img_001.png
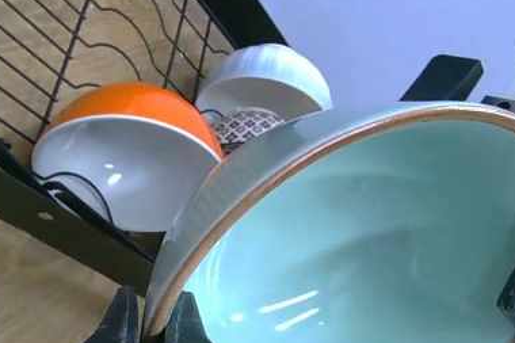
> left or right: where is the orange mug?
left
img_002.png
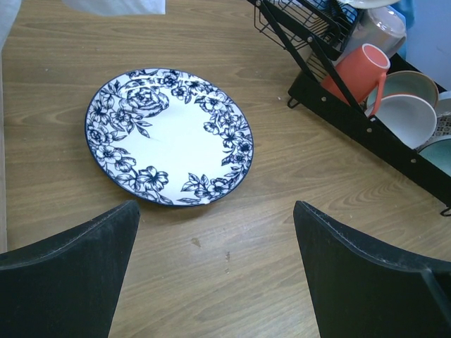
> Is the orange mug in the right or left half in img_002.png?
right
